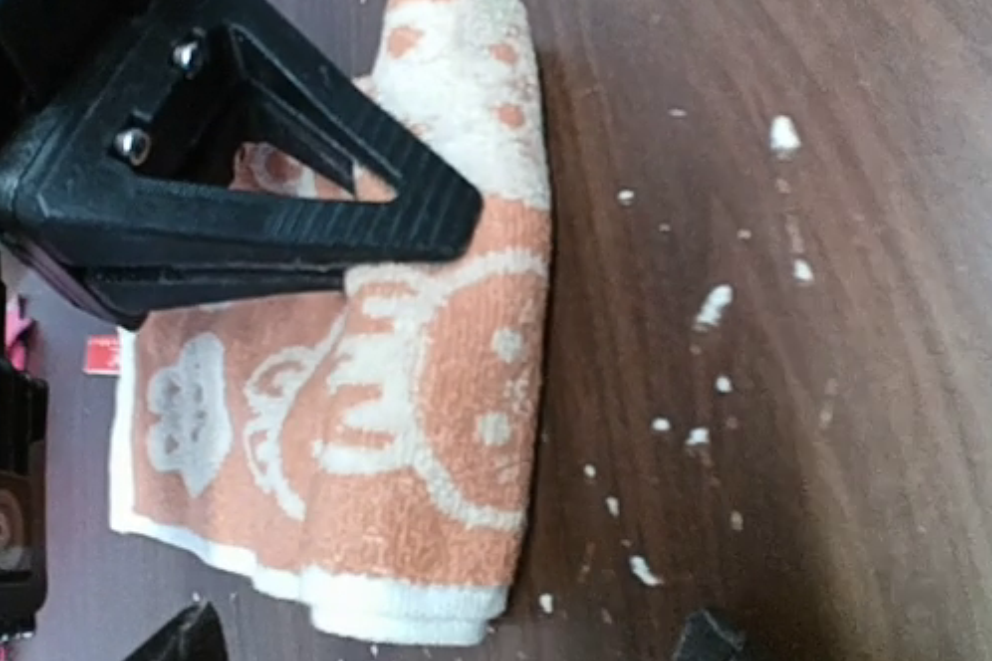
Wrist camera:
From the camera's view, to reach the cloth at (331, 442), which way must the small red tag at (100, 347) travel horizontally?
Right.
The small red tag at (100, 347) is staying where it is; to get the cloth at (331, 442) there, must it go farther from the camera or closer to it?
Farther.
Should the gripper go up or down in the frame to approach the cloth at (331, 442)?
Up.
